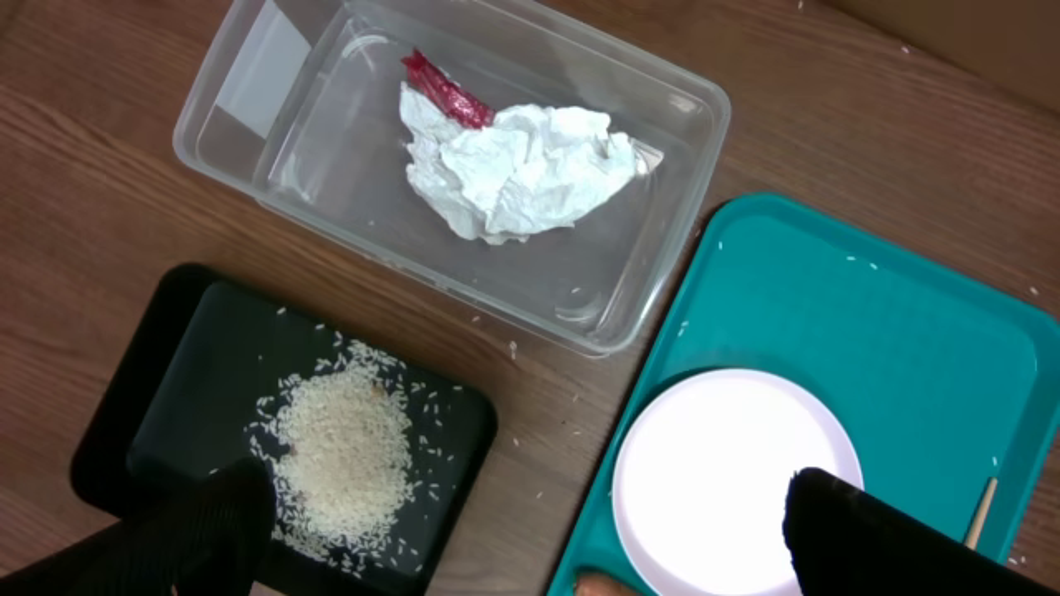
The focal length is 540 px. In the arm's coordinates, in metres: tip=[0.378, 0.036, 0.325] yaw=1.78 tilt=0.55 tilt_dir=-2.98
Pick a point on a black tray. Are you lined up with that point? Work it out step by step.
Black tray: at (216, 348)
Going straight down, the gripper lands at: (518, 379)
Offset right in the picture ~ -0.240 m
Offset up in the picture ~ 0.022 m
Picture right, in the arm's axes = (cos(yaw), sin(yaw)) = (cos(1.78), sin(1.78)) = (-0.208, 0.978)
Picture up, in the arm's axes = (-sin(yaw), cos(yaw)) = (-0.978, -0.208)
Move = offset right * picture right + offset up * picture up = -0.240 * (-0.208, 0.978) + 0.022 * (-0.978, -0.208) = (0.028, -0.239) m
New position = tip + move = (0.378, 0.036) + (0.028, -0.239) = (0.406, -0.203) m
Length of the move = sqrt(0.028**2 + (-0.239)**2) = 0.241 m
Lined up (within 0.02 m)? 0.241 >= 0.02, so no
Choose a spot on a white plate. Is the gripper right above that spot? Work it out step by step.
White plate: at (719, 444)
Going straight down, the gripper lands at: (518, 379)
Offset right in the picture ~ 0.156 m
Offset up in the picture ~ -0.050 m
Picture right, in the arm's axes = (cos(yaw), sin(yaw)) = (cos(1.78), sin(1.78)) = (-0.208, 0.978)
Picture up, in the arm's axes = (-sin(yaw), cos(yaw)) = (-0.978, -0.208)
Move = offset right * picture right + offset up * picture up = 0.156 * (-0.208, 0.978) + (-0.050) * (-0.978, -0.208) = (0.016, 0.163) m
New position = tip + move = (0.378, 0.036) + (0.016, 0.163) = (0.394, 0.199) m
Length of the move = sqrt(0.016**2 + 0.163**2) = 0.164 m
Lined up (within 0.02 m)? 0.164 >= 0.02, so no
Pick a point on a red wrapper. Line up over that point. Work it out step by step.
Red wrapper: at (457, 105)
Going straight down, the gripper lands at: (518, 379)
Offset right in the picture ~ -0.046 m
Offset up in the picture ~ 0.201 m
Picture right, in the arm's axes = (cos(yaw), sin(yaw)) = (cos(1.78), sin(1.78)) = (-0.208, 0.978)
Picture up, in the arm's axes = (-sin(yaw), cos(yaw)) = (-0.978, -0.208)
Move = offset right * picture right + offset up * picture up = -0.046 * (-0.208, 0.978) + 0.201 * (-0.978, -0.208) = (-0.187, -0.087) m
New position = tip + move = (0.378, 0.036) + (-0.187, -0.087) = (0.191, -0.051) m
Length of the move = sqrt((-0.187)**2 + (-0.087)**2) = 0.206 m
Already lined up (within 0.02 m)? 0.206 >= 0.02, so no
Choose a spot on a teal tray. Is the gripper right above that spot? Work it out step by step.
Teal tray: at (812, 303)
Going straight down, the gripper lands at: (518, 379)
Offset right in the picture ~ 0.233 m
Offset up in the picture ~ 0.061 m
Picture right, in the arm's axes = (cos(yaw), sin(yaw)) = (cos(1.78), sin(1.78)) = (-0.208, 0.978)
Picture up, in the arm's axes = (-sin(yaw), cos(yaw)) = (-0.978, -0.208)
Move = offset right * picture right + offset up * picture up = 0.233 * (-0.208, 0.978) + 0.061 * (-0.978, -0.208) = (-0.108, 0.215) m
New position = tip + move = (0.378, 0.036) + (-0.108, 0.215) = (0.270, 0.251) m
Length of the move = sqrt((-0.108)**2 + 0.215**2) = 0.241 m
Lined up (within 0.02 m)? 0.241 >= 0.02, so no
